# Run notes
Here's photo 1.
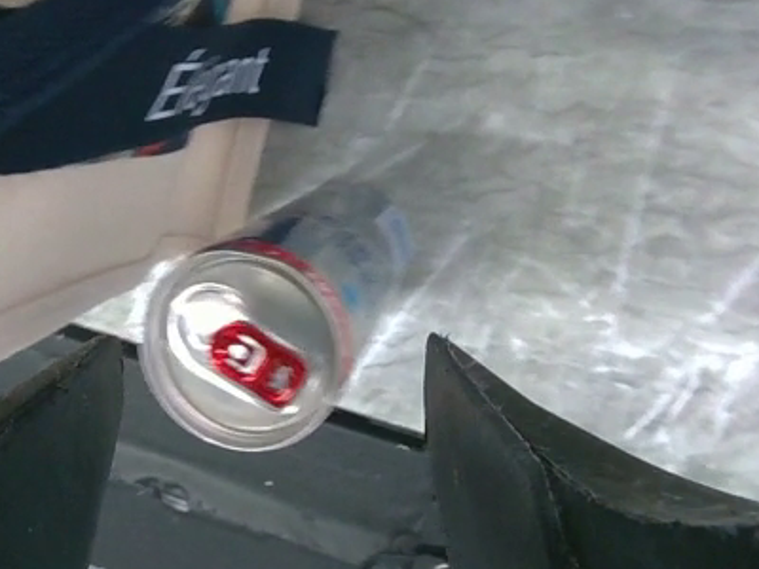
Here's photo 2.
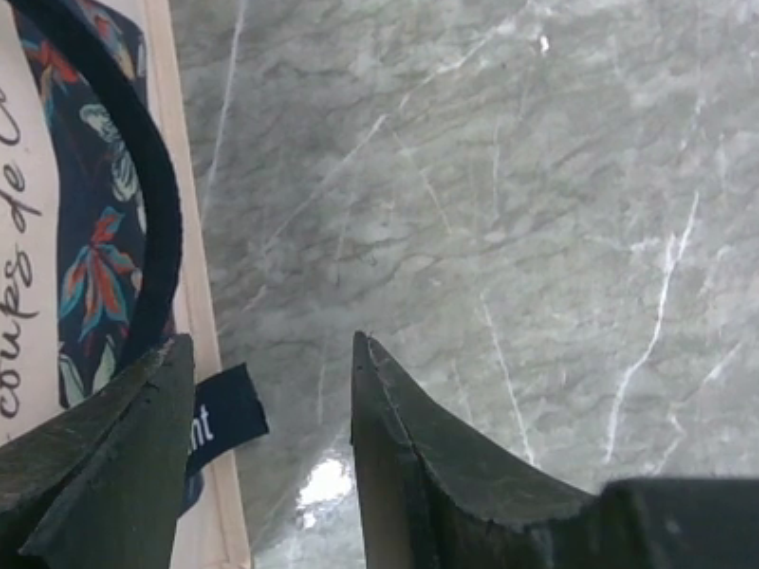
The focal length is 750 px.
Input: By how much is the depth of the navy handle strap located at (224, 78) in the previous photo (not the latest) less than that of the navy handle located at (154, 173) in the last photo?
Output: 36 mm
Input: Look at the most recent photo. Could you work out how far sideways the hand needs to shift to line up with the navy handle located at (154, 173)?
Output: left 46 mm
